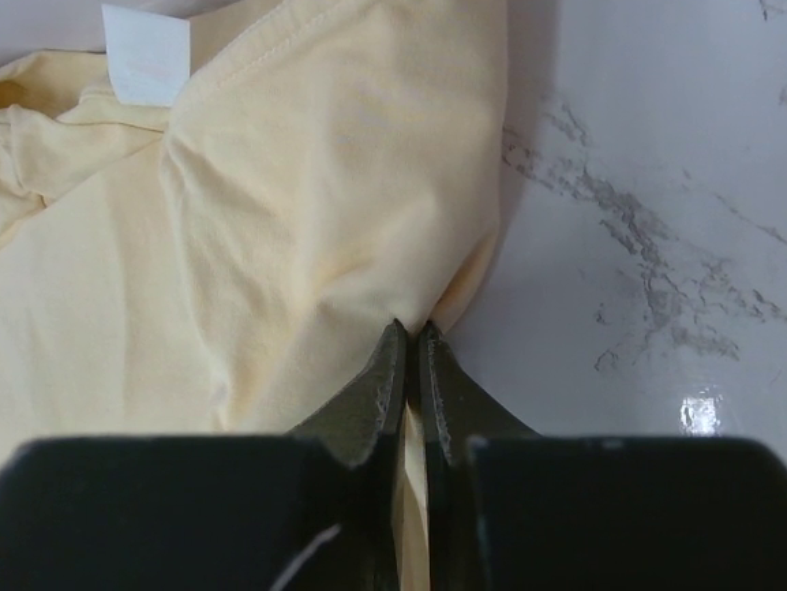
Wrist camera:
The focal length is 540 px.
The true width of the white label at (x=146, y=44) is 2.4cm.
